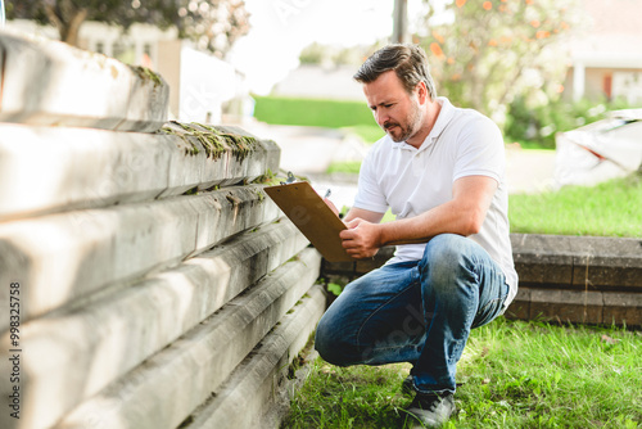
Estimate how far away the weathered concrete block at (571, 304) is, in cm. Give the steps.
Endpoints: (530, 303), (602, 308)
Real size ≈ 39.3 cm
Size in the image = √((602 - 530)² + (308 - 303)²) = 72 px
Focal length ≈ 690 px
Depth = focal length × real size / size in the image = 690 × 39.3 / 72 = 376.6 cm
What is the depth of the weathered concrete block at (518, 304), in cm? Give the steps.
Endpoints: (520, 287), (520, 319)
Real size ≈ 17.3 cm
Size in the image = 319 - 287 = 32 px
Depth = focal length × real size / size in the image = 690 × 17.3 / 32 = 373.0 cm
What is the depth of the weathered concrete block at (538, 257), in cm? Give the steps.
Endpoints: (513, 259), (572, 259)
Real size ≈ 31.9 cm
Size in the image = 572 - 513 = 59 px
Depth = focal length × real size / size in the image = 690 × 31.9 / 59 = 373.1 cm
